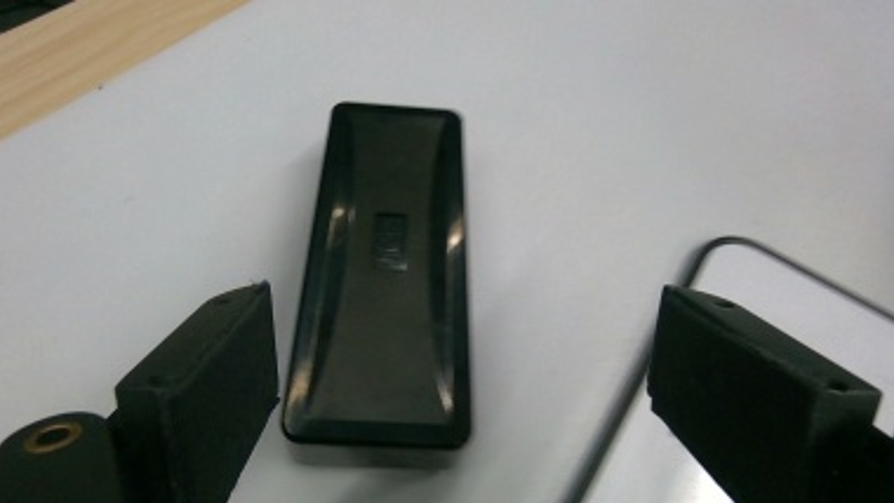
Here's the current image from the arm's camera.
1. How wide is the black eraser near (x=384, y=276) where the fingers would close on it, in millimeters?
Probably around 48 millimeters.
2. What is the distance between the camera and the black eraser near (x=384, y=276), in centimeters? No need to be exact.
The camera is 15 centimeters from the black eraser near (x=384, y=276).
